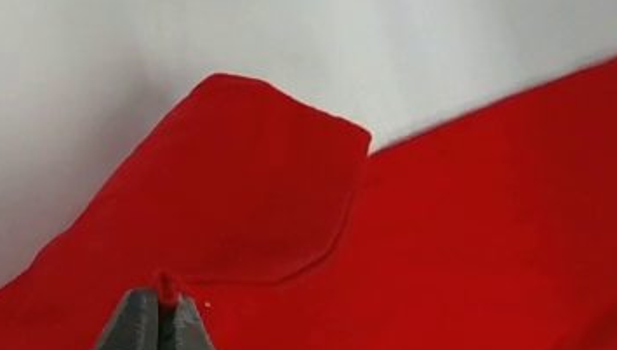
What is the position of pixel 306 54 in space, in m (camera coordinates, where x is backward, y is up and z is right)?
(-0.335, 0.052, -0.002)

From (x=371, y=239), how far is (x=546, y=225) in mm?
100

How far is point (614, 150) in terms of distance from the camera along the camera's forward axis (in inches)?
16.55

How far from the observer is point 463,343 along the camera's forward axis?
0.366 metres

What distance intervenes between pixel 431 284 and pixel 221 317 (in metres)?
0.105

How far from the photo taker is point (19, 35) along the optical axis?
0.898 ft

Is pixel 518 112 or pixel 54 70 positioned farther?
pixel 518 112

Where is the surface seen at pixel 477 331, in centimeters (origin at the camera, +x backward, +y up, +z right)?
(-37.0, -7.4, 7.7)

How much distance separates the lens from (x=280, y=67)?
0.328 m

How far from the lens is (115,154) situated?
0.949ft

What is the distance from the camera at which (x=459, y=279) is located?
368 mm

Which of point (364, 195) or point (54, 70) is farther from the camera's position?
point (364, 195)

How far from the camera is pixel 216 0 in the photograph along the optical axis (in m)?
0.316

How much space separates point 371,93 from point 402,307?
0.097 m

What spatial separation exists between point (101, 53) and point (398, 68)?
0.139 meters

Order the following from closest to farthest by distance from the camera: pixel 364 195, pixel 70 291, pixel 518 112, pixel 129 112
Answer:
pixel 70 291 → pixel 129 112 → pixel 364 195 → pixel 518 112

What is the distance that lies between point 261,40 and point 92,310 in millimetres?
136

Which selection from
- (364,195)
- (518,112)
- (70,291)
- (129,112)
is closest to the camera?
(70,291)

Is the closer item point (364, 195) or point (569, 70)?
point (364, 195)

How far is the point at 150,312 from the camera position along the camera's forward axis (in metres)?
0.129

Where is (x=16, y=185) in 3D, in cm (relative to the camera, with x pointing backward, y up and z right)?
(-26.9, -0.4, -11.0)

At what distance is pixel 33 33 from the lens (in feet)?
0.907

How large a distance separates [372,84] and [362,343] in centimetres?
11.5
